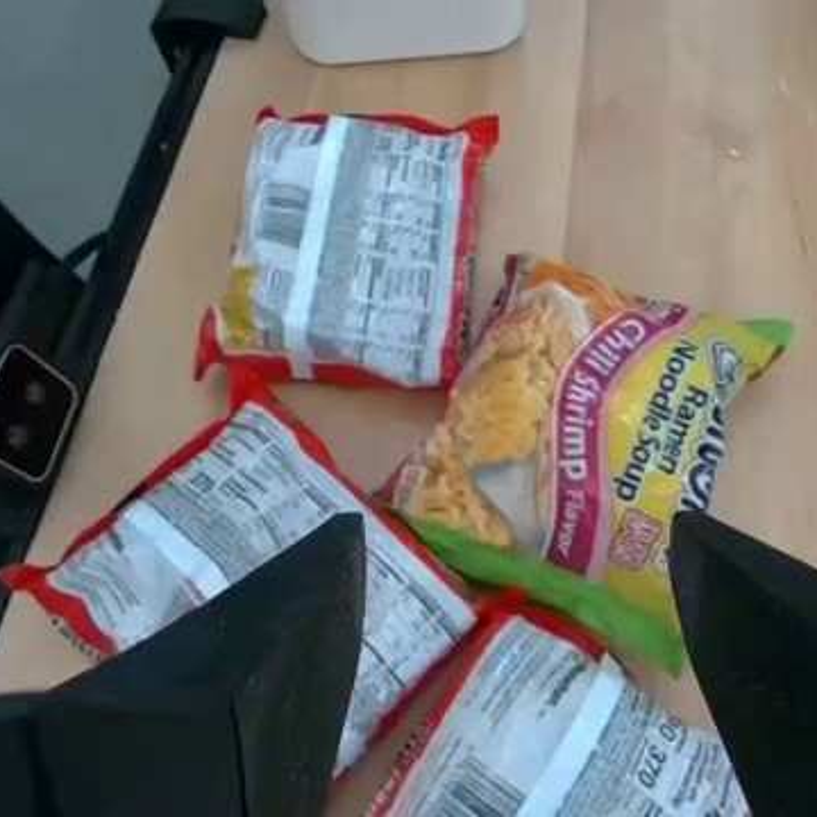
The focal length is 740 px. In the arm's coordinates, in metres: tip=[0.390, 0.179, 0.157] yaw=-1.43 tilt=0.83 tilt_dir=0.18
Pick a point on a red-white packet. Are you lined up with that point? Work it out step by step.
Red-white packet: pixel (545, 740)
Spot straight below the gripper: (510, 665)
Error right in the picture ≈ 0.010 m
Error up in the picture ≈ -0.022 m
Picture right, in the arm's axes = (cos(yaw), sin(yaw)) = (cos(-1.43), sin(-1.43)) = (0.140, -0.990)
Picture up, in the arm's axes = (-sin(yaw), cos(yaw)) = (0.990, 0.140)
Move = error right × picture right + error up × picture up = 0.010 × (0.140, -0.990) + (-0.022) × (0.990, 0.140) = (-0.020, -0.013) m
New position = tip + move = (0.390, 0.179) + (-0.020, -0.013) = (0.370, 0.166) m
Length of the move = √((-0.020)² + (-0.013)²) = 0.024 m
Lined up (within 0.02 m)? 0.024 ≥ 0.02, so no
